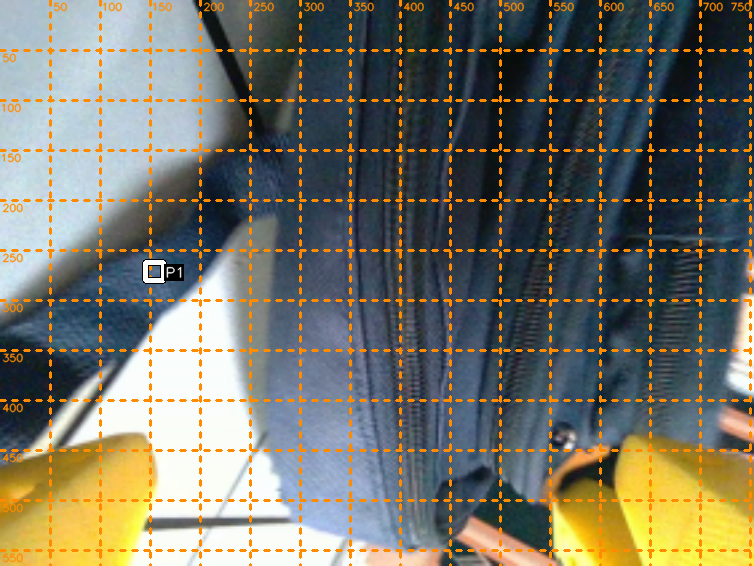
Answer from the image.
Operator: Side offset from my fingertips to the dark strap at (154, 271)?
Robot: 4.8 centimetres to the left
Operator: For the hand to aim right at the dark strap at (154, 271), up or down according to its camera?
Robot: Up
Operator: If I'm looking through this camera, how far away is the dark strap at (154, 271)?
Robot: About 9.9 centimetres
